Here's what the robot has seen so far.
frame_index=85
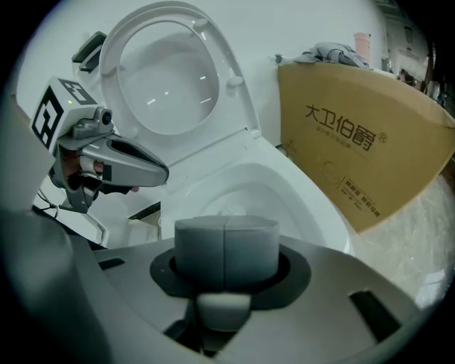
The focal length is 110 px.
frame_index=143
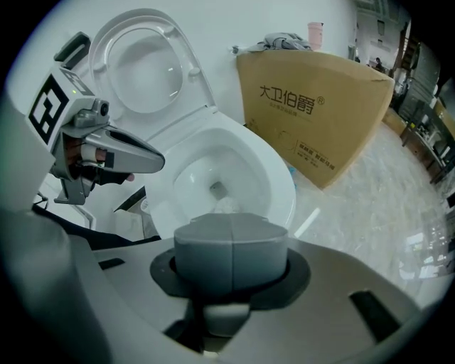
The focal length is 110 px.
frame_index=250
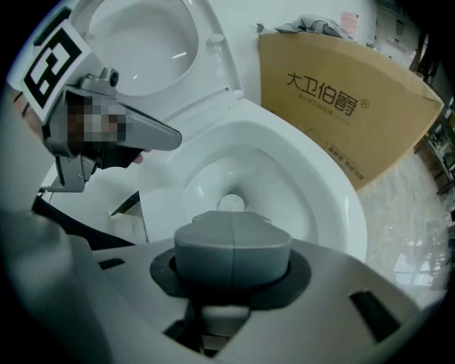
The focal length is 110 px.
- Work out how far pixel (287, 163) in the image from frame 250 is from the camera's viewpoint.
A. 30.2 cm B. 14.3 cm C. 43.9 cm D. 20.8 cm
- D.
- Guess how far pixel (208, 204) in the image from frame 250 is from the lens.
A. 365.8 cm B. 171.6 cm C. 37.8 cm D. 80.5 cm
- C.
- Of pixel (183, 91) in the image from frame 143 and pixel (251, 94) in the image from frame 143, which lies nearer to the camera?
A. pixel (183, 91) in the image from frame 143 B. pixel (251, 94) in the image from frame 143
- A.
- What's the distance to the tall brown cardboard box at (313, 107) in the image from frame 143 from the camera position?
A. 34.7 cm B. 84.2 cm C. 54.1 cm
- A.
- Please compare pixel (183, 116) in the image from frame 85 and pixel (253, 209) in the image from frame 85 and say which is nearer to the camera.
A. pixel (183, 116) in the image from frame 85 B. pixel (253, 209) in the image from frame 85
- A.
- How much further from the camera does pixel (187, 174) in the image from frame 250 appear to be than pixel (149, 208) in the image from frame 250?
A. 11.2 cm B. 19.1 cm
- A.
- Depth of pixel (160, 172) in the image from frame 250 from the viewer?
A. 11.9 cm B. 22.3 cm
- B.
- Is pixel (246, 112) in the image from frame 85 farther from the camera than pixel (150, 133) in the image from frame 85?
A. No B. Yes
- B.
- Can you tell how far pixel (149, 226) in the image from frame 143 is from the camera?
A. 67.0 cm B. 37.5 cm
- A.
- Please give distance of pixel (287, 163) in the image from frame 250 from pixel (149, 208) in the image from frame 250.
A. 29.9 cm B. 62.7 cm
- A.
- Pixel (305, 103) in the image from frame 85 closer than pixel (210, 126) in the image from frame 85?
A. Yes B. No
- B.
